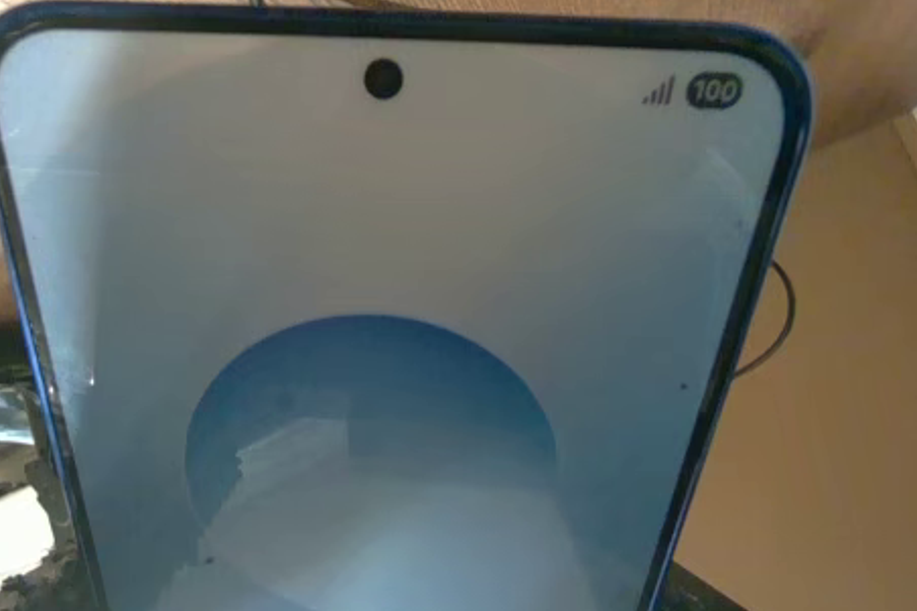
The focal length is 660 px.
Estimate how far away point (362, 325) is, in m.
0.07
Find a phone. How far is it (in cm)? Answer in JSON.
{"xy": [388, 232], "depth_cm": 6.4}
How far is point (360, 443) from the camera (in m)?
0.07
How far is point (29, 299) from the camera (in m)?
0.07
